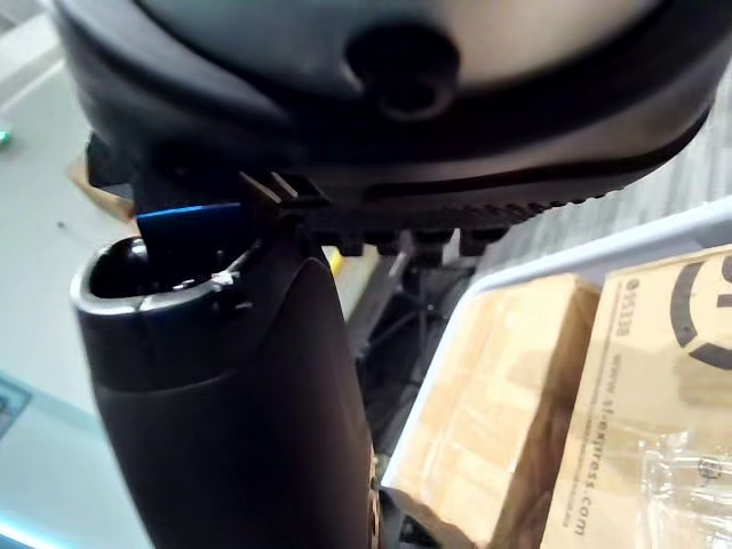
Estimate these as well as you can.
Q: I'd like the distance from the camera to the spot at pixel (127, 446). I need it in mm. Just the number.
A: 52
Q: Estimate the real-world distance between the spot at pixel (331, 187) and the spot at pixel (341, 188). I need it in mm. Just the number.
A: 2
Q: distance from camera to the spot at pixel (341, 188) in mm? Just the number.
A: 61
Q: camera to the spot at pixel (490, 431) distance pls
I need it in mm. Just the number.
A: 218
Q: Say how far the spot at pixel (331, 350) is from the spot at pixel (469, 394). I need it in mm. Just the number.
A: 208
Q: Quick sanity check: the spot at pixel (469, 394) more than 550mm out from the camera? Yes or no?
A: no
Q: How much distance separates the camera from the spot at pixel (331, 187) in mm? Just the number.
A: 61
